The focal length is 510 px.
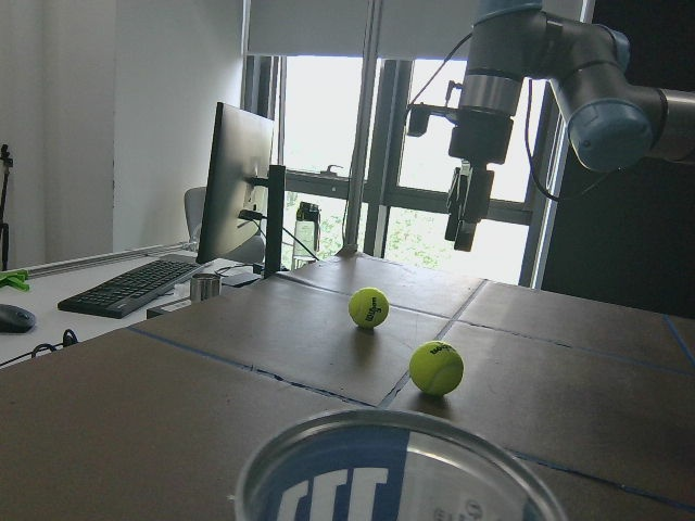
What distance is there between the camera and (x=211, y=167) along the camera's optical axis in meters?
0.96

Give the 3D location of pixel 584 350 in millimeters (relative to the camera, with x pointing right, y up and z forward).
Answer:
(404, -148, 863)

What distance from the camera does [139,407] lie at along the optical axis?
532 mm

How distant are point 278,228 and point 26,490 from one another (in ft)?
2.91

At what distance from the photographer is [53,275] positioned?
1.28 metres

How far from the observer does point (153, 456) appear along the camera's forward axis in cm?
45.4

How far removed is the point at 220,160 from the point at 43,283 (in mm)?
581

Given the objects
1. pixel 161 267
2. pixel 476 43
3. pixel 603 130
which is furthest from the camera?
pixel 161 267

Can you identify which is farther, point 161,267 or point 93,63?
point 93,63

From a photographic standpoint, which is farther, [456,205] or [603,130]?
[456,205]

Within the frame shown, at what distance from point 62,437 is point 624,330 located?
97.6cm

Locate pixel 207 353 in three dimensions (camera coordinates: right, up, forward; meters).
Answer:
(-0.189, -0.121, 0.682)

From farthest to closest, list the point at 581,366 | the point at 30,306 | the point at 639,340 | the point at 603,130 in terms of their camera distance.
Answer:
1. the point at 30,306
2. the point at 639,340
3. the point at 581,366
4. the point at 603,130

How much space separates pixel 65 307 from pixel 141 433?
690 mm

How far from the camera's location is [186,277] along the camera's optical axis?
52.87 inches

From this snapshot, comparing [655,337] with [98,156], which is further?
[98,156]

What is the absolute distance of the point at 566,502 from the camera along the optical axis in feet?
1.49

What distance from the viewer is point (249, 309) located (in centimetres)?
87.4

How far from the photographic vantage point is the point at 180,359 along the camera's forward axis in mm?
654

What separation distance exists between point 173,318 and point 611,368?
69.3 centimetres

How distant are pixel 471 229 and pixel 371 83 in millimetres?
878

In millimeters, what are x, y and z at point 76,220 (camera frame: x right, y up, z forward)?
(-1246, 196, 2318)

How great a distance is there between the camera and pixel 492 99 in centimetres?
58.0
